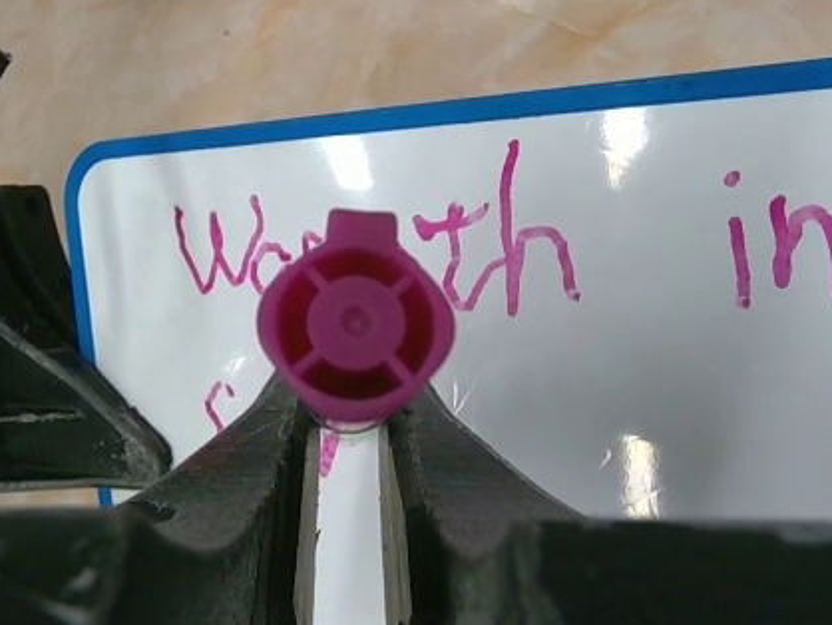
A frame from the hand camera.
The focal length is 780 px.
Input: Would the whiteboard at (727, 287) be on the right or left hand side of a person facing the camera head-on?
Output: Left.
Input: To push the whiteboard at (727, 287) aside, should the gripper travel along the left or right part of the frame?
Output: Right.
